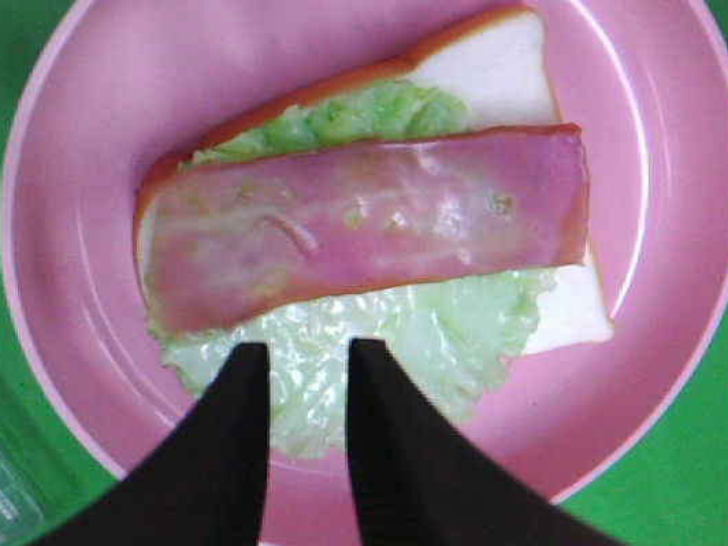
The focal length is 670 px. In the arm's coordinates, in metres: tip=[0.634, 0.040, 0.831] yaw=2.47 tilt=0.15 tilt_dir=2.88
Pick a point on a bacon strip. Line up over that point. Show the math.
Bacon strip: pixel (370, 227)
Where the gripper would land: (267, 255)
Offset right in the picture ~ 0.028 m
Offset up in the picture ~ 0.008 m
Picture right, in the arm's axes = (cos(yaw), sin(yaw)) = (cos(2.47), sin(2.47)) = (-0.783, 0.622)
Picture up, in the arm's axes = (-sin(yaw), cos(yaw)) = (-0.622, -0.783)
Move = offset right * picture right + offset up * picture up = 0.028 * (-0.783, 0.622) + 0.008 * (-0.622, -0.783) = (-0.027, 0.011) m
Target = tip + move = (0.634, 0.040) + (-0.027, 0.011) = (0.607, 0.051) m
Length of the move = sqrt((-0.027)**2 + 0.011**2) = 0.029 m
Already lined up (within 0.02 m)? 0.029 >= 0.02, so no
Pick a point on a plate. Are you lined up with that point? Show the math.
Plate: pixel (282, 8)
Where the gripper would land: (267, 255)
Offset right in the picture ~ 0.007 m
Offset up in the picture ~ 0.064 m
Picture right, in the arm's axes = (cos(yaw), sin(yaw)) = (cos(2.47), sin(2.47)) = (-0.783, 0.622)
Picture up, in the arm's axes = (-sin(yaw), cos(yaw)) = (-0.622, -0.783)
Move = offset right * picture right + offset up * picture up = 0.007 * (-0.783, 0.622) + 0.064 * (-0.622, -0.783) = (-0.045, -0.046) m
Target = tip + move = (0.634, 0.040) + (-0.045, -0.046) = (0.589, -0.006) m
Length of the move = sqrt((-0.045)**2 + (-0.046)**2) = 0.064 m
Lined up (within 0.02 m)? 0.064 >= 0.02, so no
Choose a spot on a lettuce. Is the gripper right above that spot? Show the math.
Lettuce: pixel (418, 330)
Where the gripper would land: (267, 255)
Offset right in the picture ~ 0.045 m
Offset up in the picture ~ -0.026 m
Picture right, in the arm's axes = (cos(yaw), sin(yaw)) = (cos(2.47), sin(2.47)) = (-0.783, 0.622)
Picture up, in the arm's axes = (-sin(yaw), cos(yaw)) = (-0.622, -0.783)
Move = offset right * picture right + offset up * picture up = 0.045 * (-0.783, 0.622) + (-0.026) * (-0.622, -0.783) = (-0.019, 0.048) m
Target = tip + move = (0.634, 0.040) + (-0.019, 0.048) = (0.615, 0.088) m
Length of the move = sqrt((-0.019)**2 + 0.048**2) = 0.052 m
Lined up (within 0.02 m)? 0.052 >= 0.02, so no
